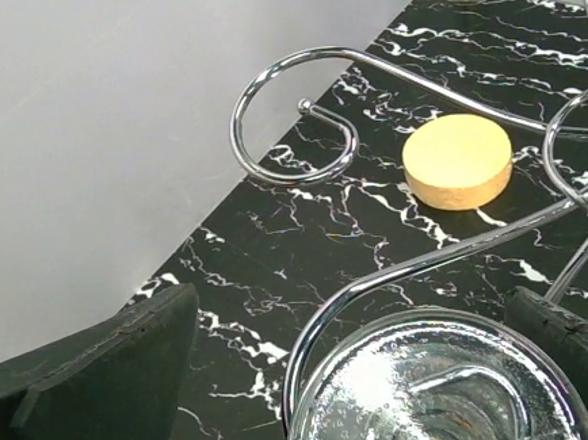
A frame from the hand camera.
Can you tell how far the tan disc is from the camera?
Looks like 53.3 centimeters.

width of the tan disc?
About 10.7 centimeters across.

